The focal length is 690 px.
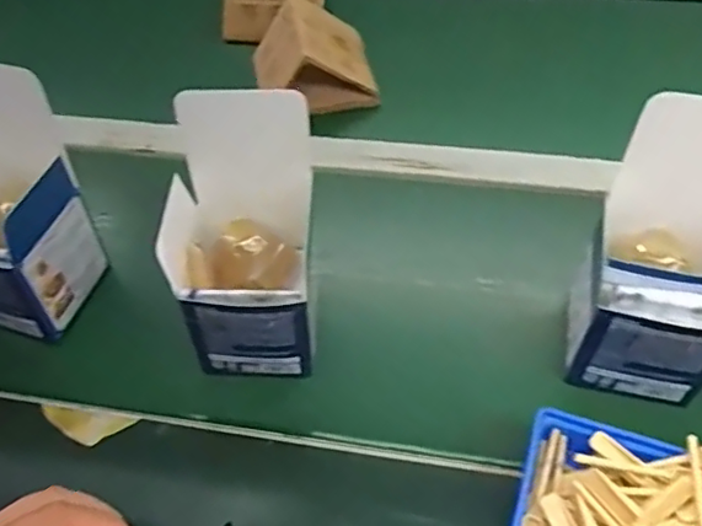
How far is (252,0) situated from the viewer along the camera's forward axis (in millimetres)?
711

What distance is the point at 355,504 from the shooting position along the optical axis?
0.445 metres

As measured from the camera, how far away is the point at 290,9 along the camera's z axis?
0.655m

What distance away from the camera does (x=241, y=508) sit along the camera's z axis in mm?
445

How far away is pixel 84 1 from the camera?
831mm

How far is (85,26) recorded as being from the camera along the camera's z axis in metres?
0.877

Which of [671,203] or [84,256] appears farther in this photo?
[84,256]

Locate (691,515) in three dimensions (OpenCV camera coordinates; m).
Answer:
(0.185, 0.137, 0.387)

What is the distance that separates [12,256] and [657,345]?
407 mm

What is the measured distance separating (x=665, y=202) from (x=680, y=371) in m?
0.106

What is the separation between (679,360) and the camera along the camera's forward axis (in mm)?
434

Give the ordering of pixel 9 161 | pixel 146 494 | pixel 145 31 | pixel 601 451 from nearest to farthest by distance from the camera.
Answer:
pixel 601 451 < pixel 146 494 < pixel 9 161 < pixel 145 31

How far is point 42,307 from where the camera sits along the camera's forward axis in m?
0.467

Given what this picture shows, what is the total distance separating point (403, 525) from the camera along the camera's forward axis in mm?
446

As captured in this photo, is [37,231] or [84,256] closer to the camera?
[37,231]

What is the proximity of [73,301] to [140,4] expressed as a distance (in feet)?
1.705

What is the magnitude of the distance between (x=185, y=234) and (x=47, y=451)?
0.594 ft

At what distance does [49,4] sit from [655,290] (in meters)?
0.745

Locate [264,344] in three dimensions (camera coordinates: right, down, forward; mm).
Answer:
(-57, 54, 450)

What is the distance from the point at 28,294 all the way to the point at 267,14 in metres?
0.403

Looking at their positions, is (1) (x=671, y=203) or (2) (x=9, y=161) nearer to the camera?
(1) (x=671, y=203)

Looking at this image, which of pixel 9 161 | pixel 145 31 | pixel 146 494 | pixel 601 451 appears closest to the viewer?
pixel 601 451

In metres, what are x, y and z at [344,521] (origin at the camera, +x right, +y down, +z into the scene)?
(-0.004, 0.166, 0.444)
